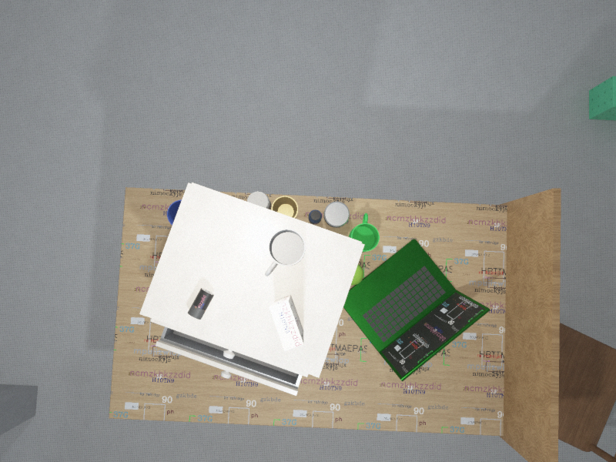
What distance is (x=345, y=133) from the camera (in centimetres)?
254.8

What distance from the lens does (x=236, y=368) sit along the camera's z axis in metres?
1.23

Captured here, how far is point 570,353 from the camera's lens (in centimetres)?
202.5

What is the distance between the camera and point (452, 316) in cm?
149.4

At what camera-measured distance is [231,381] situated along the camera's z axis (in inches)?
62.66

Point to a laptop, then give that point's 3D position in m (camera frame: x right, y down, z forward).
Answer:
[410,309], at (0.338, 0.260, 1.599)

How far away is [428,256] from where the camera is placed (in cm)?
161.3

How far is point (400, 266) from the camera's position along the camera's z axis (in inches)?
63.37

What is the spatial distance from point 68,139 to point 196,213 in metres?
1.80

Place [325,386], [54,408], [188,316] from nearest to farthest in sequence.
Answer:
[188,316] → [325,386] → [54,408]

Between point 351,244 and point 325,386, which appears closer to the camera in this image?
point 351,244

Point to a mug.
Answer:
(286,249)

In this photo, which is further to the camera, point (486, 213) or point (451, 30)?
point (451, 30)

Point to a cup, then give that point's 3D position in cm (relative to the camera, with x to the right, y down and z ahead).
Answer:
(286, 206), at (-7.4, -8.1, 162.8)

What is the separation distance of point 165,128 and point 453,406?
190.6 cm

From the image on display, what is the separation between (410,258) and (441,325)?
0.24 meters

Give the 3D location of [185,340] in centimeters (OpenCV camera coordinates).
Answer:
(-32.7, 29.2, 129.4)

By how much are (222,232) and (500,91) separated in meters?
2.05

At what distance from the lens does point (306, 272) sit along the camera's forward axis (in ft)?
3.58

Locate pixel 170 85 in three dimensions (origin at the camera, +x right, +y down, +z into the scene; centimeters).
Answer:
(-72.3, -76.4, 255.7)
